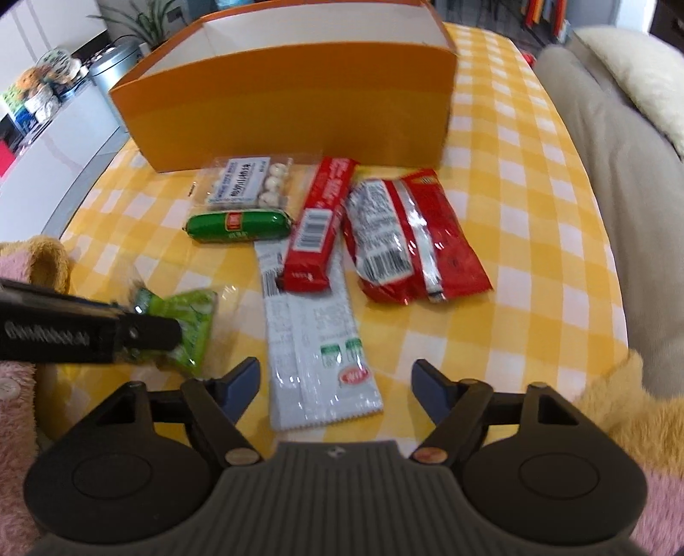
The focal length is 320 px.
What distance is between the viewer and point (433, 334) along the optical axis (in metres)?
0.19

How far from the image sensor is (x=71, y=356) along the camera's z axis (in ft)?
0.27

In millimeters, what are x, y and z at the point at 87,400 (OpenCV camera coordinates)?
(-194, 86, 181)

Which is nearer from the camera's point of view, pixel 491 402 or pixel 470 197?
pixel 491 402

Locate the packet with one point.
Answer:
(187, 324)

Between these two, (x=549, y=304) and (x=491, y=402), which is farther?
(x=549, y=304)

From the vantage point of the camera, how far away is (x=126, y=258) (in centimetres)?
24.1

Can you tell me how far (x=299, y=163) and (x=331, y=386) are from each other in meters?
0.19

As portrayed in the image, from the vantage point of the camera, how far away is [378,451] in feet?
0.19

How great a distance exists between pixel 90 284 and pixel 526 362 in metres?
0.36

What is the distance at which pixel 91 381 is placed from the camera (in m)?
0.19

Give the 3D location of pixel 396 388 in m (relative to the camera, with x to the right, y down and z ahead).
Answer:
(0.034, 0.058, 0.180)

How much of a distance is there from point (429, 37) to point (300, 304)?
0.31 metres

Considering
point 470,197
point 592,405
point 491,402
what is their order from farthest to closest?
point 470,197, point 592,405, point 491,402

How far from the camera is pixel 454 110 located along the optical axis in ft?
0.98

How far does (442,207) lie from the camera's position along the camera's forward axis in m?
0.21

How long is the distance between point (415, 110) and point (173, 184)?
9.25 inches

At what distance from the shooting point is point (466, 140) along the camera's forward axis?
273 millimetres

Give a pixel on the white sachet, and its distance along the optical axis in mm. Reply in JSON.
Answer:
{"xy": [316, 354], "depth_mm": 185}
